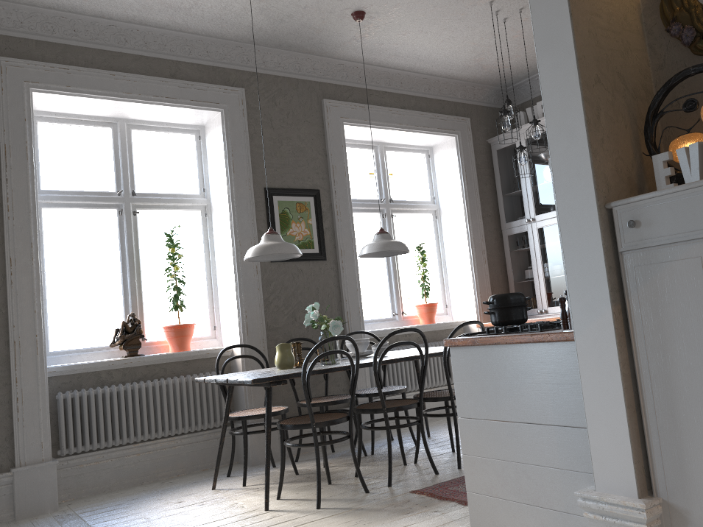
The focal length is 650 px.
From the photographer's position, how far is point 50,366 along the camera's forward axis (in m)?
4.48

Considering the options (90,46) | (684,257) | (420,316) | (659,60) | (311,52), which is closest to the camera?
(684,257)

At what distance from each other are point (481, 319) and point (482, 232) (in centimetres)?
89

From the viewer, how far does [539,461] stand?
2.57 metres

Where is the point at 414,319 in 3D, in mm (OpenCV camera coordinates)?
(623, 553, 6474)

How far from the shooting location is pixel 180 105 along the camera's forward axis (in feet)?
16.6

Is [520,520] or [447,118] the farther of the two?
[447,118]

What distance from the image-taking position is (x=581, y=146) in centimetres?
229

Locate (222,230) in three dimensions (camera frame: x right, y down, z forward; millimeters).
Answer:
(-1034, -264, 5276)

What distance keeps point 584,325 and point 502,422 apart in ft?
2.12

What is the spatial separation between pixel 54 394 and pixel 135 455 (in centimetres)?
71

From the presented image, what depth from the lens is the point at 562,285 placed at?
6089 mm

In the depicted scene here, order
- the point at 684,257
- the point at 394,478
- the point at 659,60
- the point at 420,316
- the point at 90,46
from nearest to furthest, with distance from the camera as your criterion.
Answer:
the point at 684,257 < the point at 659,60 < the point at 394,478 < the point at 90,46 < the point at 420,316

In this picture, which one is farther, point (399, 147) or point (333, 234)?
point (399, 147)

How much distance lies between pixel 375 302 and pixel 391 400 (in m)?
6.29

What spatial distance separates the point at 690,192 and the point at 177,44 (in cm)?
417

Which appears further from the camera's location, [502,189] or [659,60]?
[502,189]

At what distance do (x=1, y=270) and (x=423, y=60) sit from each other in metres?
3.86

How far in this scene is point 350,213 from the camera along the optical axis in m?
5.75

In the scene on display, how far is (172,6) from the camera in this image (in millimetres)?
4591

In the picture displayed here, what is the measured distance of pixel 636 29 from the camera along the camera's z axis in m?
2.53

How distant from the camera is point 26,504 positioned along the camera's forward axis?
13.5 ft

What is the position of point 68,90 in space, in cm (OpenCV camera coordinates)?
(-197, -120, 461)
